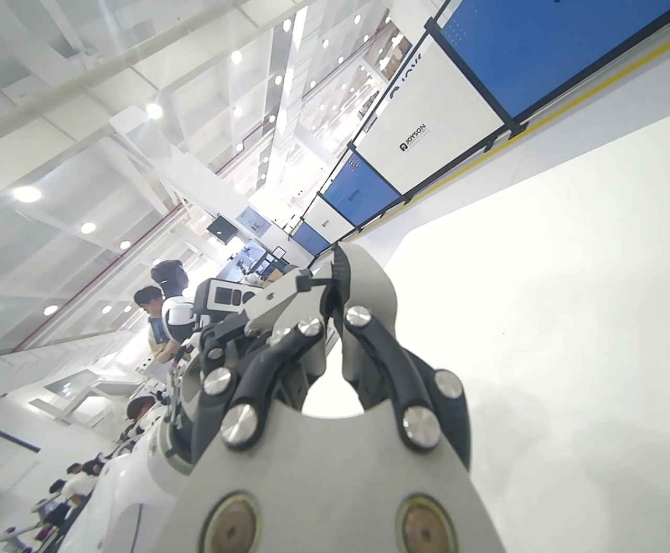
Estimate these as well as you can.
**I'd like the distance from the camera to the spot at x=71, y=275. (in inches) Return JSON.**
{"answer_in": 226.0}

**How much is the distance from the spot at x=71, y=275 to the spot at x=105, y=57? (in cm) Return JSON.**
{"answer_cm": 497.3}

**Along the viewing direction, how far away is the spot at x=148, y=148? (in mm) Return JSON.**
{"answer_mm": 4767}

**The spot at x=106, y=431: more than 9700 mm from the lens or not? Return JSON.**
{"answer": false}

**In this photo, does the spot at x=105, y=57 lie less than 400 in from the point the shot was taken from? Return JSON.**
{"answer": true}

